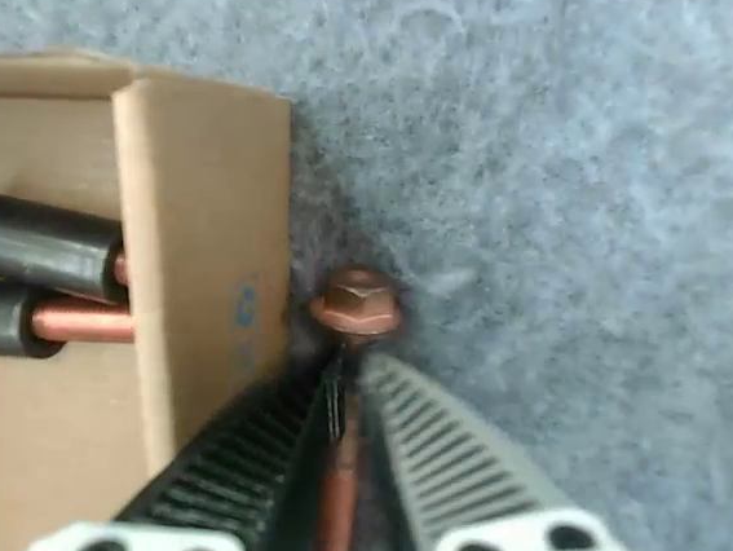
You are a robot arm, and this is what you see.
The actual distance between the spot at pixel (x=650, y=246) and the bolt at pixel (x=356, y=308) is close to 2.3 inches.
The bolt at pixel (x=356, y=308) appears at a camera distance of 4.5 inches.
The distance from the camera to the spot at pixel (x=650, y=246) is 4.5 inches.
